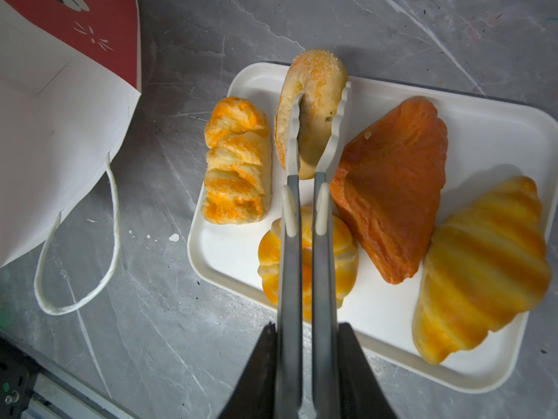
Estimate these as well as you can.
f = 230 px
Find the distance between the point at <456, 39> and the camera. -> Approximately 197mm.
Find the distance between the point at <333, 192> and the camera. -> Approximately 205mm.
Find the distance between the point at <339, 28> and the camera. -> Approximately 233mm.
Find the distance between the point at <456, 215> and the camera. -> Approximately 170mm.
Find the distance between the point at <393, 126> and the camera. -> Approximately 188mm.
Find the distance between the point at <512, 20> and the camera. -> Approximately 182mm.
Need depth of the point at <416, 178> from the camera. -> Approximately 163mm.
